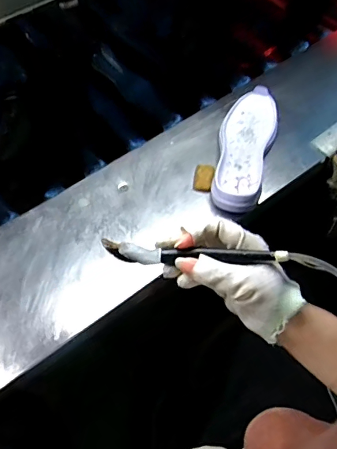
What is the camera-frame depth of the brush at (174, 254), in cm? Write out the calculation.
Edges: (104, 247), (288, 260)
Real size parallel to the image plane ≈ 16.7 cm
Apparent size = sqrt((288 - 104)^2 + (260 - 247)^2) = 184 px
Focal length ≈ 430 px
Distance from the camera = focal length * real size / apparent size = 430 * 16.7 / 184 = 39.0 cm
